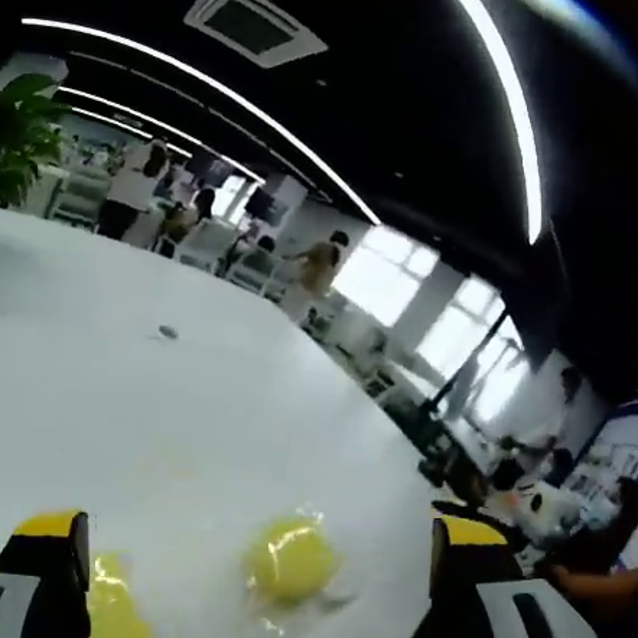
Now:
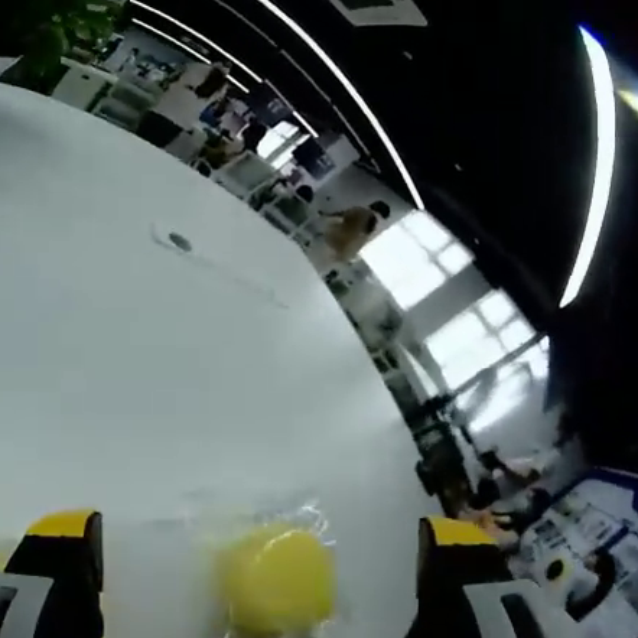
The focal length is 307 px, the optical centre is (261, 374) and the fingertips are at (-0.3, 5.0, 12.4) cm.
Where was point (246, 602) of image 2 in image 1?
[268, 582]
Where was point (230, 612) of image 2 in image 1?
[255, 591]
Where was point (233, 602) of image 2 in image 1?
[256, 583]
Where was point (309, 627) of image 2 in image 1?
[331, 595]
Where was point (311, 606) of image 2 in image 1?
[329, 580]
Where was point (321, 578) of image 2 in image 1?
[335, 558]
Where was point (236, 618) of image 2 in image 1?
[261, 594]
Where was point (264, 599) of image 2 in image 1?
[285, 577]
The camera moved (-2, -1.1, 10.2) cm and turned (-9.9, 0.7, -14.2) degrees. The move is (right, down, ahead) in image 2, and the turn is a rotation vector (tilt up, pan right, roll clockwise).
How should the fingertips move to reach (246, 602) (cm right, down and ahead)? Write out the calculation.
Same point in image 1: (268, 582)
Lens distortion: too large to triangulate
Estimated depth: about 13.3 cm
Right of the camera: about -0.8 cm
Down from the camera: about 12.5 cm
Offset = (right, down, depth) - fingertips = (-0.8, 12.5, 13.3) - (-0.3, 5.0, 12.4) = (-0.5, 7.5, 0.9) cm
Between the fingers? no
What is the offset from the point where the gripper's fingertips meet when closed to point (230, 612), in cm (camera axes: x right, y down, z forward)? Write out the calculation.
Same point in image 1: (255, 591)
Lens distortion: too large to triangulate
Estimated depth: about 13.8 cm
Right of the camera: about -1.8 cm
Down from the camera: about 13.9 cm
Offset = (right, down, depth) - fingertips = (-1.8, 13.9, 13.8) - (-0.3, 5.0, 12.4) = (-1.5, 8.9, 1.4) cm
Between the fingers? no
